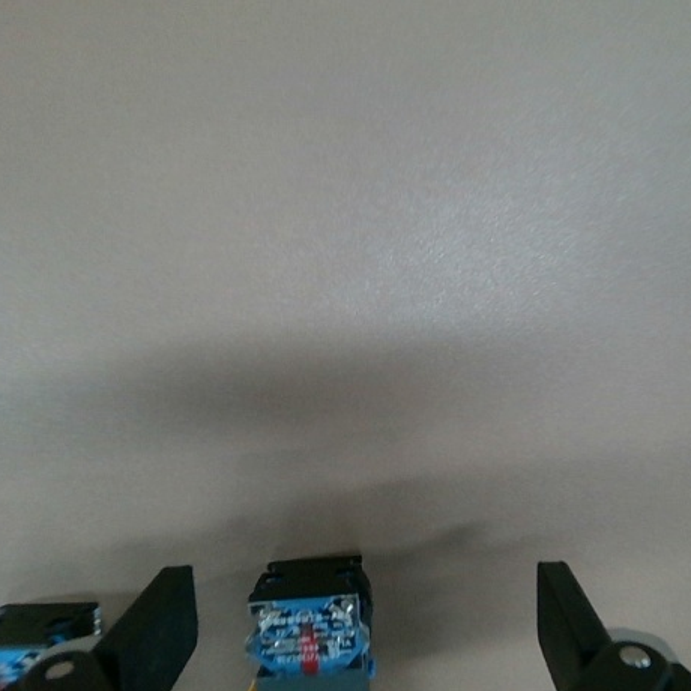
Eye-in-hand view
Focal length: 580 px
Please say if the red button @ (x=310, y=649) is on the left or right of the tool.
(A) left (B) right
(A)
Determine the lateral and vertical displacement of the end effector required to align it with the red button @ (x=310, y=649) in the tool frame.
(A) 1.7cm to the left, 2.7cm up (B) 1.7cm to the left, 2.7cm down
(B)
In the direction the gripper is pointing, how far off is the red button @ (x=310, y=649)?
0.7cm
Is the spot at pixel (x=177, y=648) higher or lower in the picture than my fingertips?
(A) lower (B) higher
(A)
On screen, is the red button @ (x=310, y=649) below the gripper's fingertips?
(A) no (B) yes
(B)
